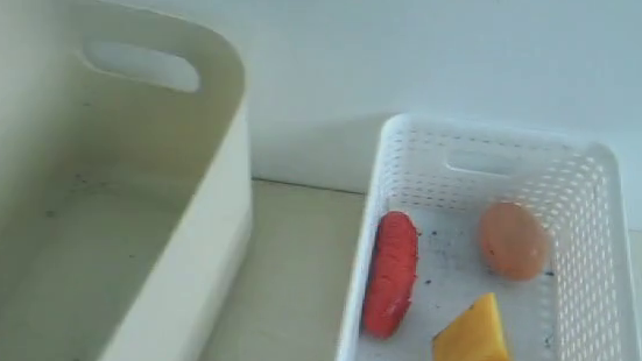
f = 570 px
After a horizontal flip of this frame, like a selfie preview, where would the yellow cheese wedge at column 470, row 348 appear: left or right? Left
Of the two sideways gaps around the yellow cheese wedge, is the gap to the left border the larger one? Yes
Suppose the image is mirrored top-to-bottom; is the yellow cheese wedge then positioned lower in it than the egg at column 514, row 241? No
